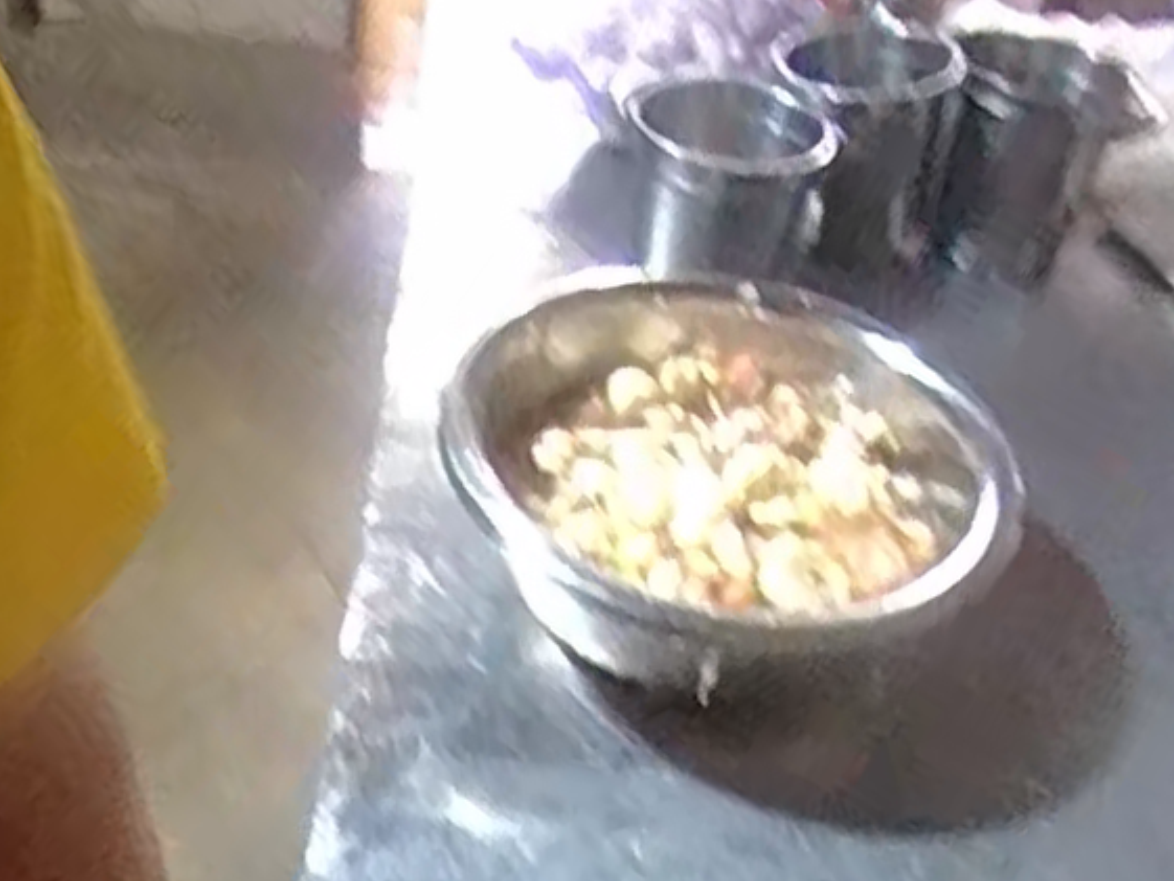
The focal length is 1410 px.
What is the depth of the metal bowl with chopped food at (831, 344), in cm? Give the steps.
Edges: (449, 478), (1024, 478)
Actual size: about 30.7 cm
Size in the image = 1024 - 449 = 575 px
Distance from the camera = focal length * actual size / size in the image = 1410 * 30.7 / 575 = 75.3 cm
